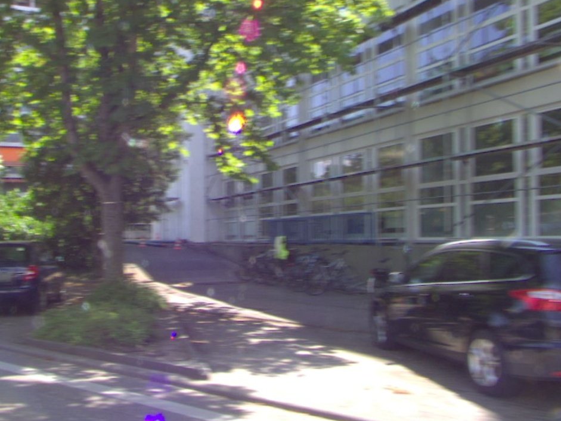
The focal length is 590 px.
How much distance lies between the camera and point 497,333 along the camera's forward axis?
232 inches

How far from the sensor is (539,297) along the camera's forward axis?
217 inches

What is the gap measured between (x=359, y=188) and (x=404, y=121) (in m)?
5.87

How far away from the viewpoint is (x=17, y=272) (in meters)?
10.8

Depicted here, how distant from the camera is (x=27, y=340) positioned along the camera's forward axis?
8000 millimetres

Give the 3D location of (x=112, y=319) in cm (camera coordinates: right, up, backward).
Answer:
(-247, -154, -833)

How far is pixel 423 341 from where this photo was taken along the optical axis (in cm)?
743

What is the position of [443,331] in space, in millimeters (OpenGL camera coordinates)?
(1785, -1309, -6833)

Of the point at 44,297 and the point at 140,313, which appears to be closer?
the point at 140,313

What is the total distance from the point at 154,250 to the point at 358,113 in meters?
10.6

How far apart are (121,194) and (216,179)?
16705 mm

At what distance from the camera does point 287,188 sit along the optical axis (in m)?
21.9

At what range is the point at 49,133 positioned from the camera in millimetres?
17426

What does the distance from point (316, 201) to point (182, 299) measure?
8837mm

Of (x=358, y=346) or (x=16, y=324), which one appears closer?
(x=358, y=346)

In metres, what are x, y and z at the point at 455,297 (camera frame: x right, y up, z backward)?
(1.88, -0.92, -6.73)

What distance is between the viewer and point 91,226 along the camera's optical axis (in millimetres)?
20425

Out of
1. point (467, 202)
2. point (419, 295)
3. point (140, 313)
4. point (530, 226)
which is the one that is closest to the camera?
point (419, 295)

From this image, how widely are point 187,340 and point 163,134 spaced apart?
417 inches

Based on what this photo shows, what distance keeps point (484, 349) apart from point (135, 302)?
7.03m

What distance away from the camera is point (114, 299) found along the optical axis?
1111 cm

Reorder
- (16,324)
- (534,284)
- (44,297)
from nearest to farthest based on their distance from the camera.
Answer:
(534,284) → (16,324) → (44,297)

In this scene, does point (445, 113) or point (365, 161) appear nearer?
point (445, 113)
